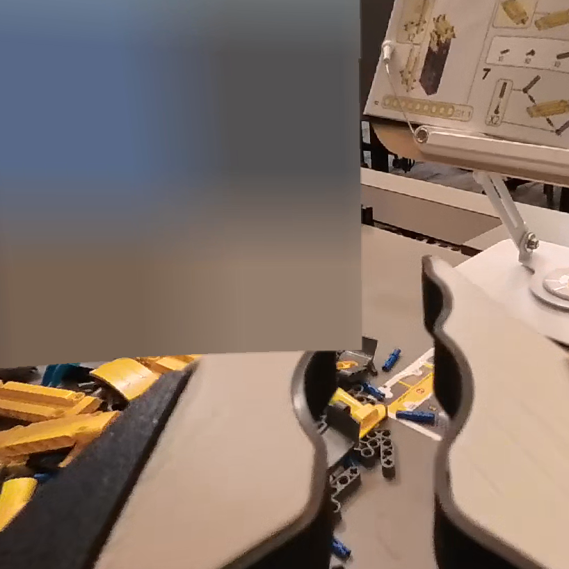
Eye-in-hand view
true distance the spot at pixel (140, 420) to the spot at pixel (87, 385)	34.1 cm.
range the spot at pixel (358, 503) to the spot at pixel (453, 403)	20.0 cm.
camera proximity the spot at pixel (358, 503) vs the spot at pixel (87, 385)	The spot at pixel (358, 503).
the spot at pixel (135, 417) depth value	9.1 cm.
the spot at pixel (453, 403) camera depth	10.3 cm.
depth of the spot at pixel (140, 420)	9.0 cm.
